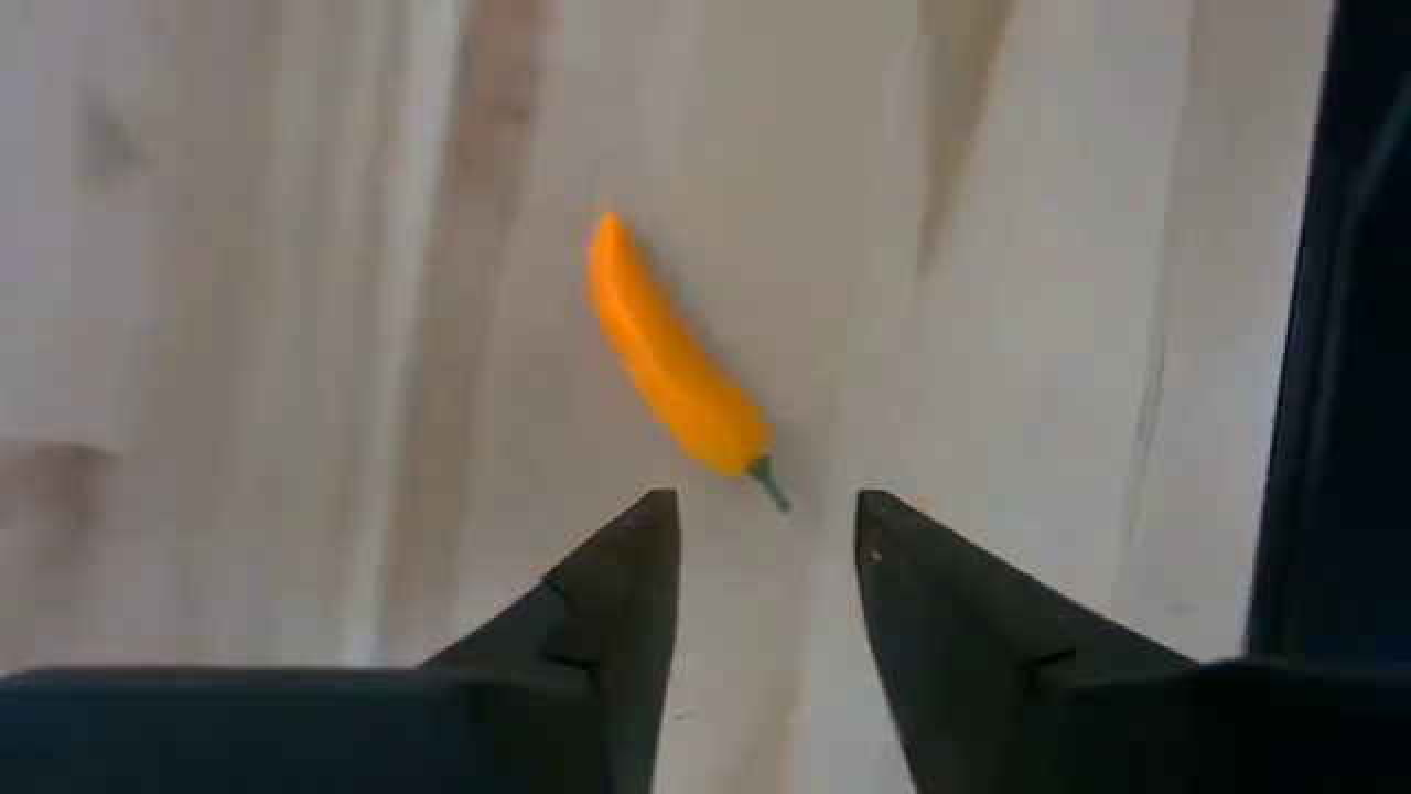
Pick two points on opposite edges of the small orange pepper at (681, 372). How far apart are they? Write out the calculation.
True size ≈ 1.5 cm
Edge pixels: (644, 400), (706, 355)
Apparent size = √((706 - 644)² + (400 - 355)²) = 77 px
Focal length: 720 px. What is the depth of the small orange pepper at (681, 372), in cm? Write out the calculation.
Depth = focal length · true size / apparent size = 720 · 1.5 / 77 = 14.0 cm
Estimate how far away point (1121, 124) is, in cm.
18.1
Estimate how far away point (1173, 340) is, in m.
0.19
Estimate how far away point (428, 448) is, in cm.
13.1
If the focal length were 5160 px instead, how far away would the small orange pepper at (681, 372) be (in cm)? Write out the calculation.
Depth = focal length · true size / apparent size = 5160 · 1.5 / 77 = 100.5 cm
